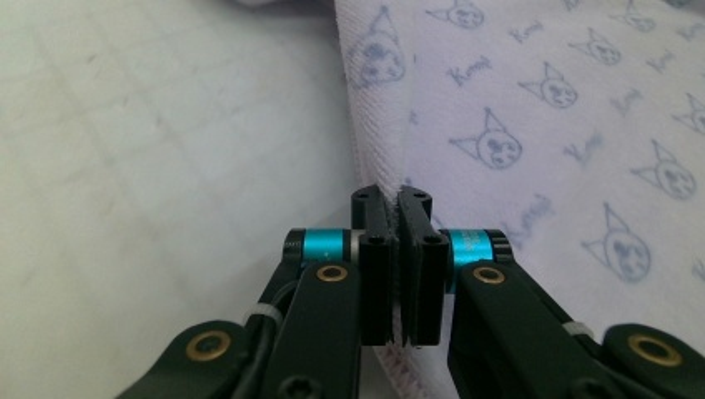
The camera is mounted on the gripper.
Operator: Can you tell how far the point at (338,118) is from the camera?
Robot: roughly 0.140 meters
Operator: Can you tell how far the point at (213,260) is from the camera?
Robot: roughly 0.103 meters
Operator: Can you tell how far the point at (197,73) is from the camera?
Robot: roughly 0.138 meters
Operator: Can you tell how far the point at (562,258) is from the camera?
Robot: roughly 0.115 meters
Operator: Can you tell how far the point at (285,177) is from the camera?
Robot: roughly 0.122 meters
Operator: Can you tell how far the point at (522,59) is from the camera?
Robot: roughly 0.180 meters
